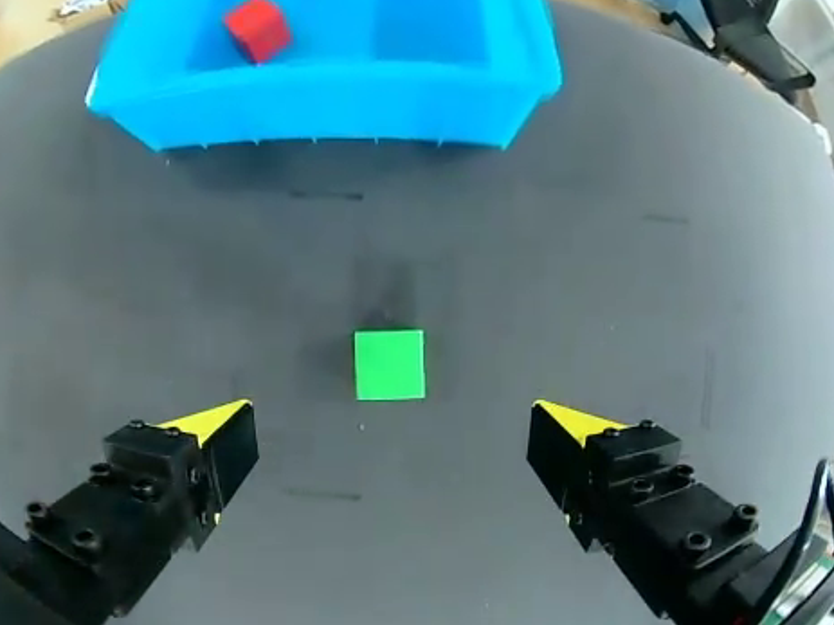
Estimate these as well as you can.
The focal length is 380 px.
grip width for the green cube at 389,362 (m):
0.029
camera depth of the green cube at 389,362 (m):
0.154
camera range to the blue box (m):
0.178
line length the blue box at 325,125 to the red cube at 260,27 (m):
0.079
